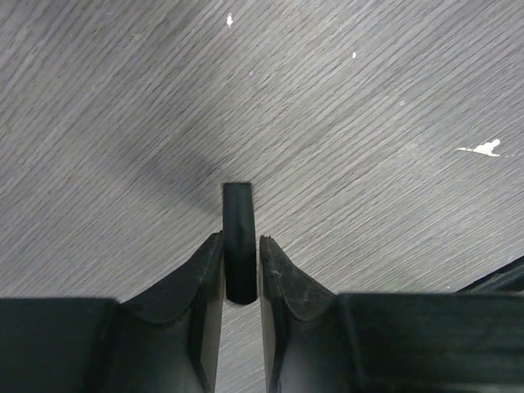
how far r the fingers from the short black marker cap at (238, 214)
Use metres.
0.029 m.
